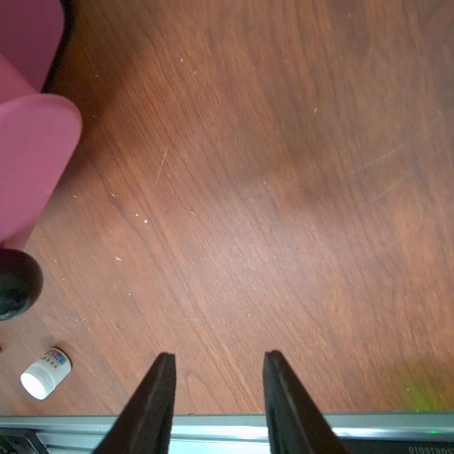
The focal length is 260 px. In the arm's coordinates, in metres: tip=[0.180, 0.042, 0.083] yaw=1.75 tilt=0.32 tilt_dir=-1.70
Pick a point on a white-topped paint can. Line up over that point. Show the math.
White-topped paint can: pixel (43, 375)
Going straight down, the gripper lands at: (262, 265)
Gap right in the picture: about -0.214 m
Gap up in the picture: about -0.149 m
Picture right, in the arm's axes = (cos(yaw), sin(yaw)) = (cos(1.75), sin(1.75)) = (-0.178, 0.984)
Picture up, in the arm's axes = (-sin(yaw), cos(yaw)) = (-0.984, -0.178)
Move = gap right * picture right + gap up * picture up = -0.214 * (-0.178, 0.984) + (-0.149) * (-0.984, -0.178) = (0.185, -0.184) m
Target = tip + move = (0.180, 0.042) + (0.185, -0.184) = (0.365, -0.142) m
Length of the move = sqrt(0.185^2 + (-0.184)^2) = 0.261 m
Lined up already (within 0.02 m)? 0.261 >= 0.02, so no
